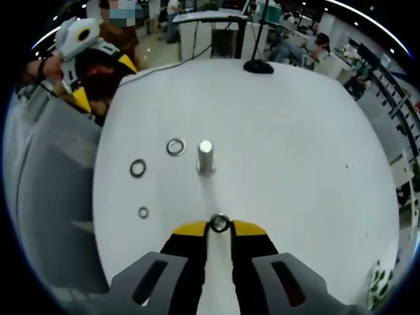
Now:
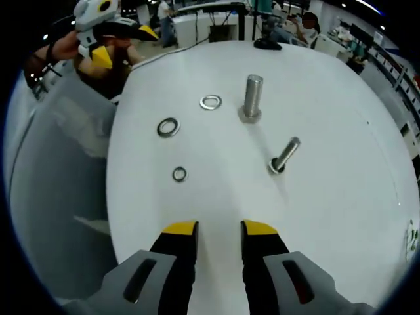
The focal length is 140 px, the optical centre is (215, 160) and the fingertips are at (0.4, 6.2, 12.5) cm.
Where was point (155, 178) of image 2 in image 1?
[126, 211]
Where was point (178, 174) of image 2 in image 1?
[143, 212]
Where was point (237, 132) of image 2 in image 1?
[193, 181]
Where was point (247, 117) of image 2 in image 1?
[202, 171]
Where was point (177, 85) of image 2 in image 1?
[152, 119]
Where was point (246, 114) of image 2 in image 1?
[201, 169]
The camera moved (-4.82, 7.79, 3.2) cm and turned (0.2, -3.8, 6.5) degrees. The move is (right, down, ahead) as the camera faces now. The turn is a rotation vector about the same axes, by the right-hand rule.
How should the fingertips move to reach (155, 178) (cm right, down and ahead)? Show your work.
Same point in image 1: (126, 211)
Lens distortion: too large to triangulate
Depth by eye ≈ 16.1 cm
Right of the camera ≈ -7.4 cm
Down from the camera ≈ 2.2 cm
Offset = (right, down, depth) − fingertips = (-7.4, 2.2, 16.1) − (0.4, 6.2, 12.5) = (-7.8, -4.0, 3.6) cm
Between the fingers? no
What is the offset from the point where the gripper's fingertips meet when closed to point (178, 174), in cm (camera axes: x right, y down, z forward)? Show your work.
Same point in image 1: (143, 212)
Lens distortion: too large to triangulate
Depth by eye ≈ 16.2 cm
Right of the camera = (x − centre x) × depth / focal length = (178 − 215) × 16.2 / 140 = -4.3 cm
Down from the camera = (y − centre y) × depth / focal length = (174 − 160) × 16.2 / 140 = 1.6 cm
Offset = (right, down, depth) − fingertips = (-4.3, 1.6, 16.2) − (0.4, 6.2, 12.5) = (-4.7, -4.6, 3.7) cm
Between the fingers? no
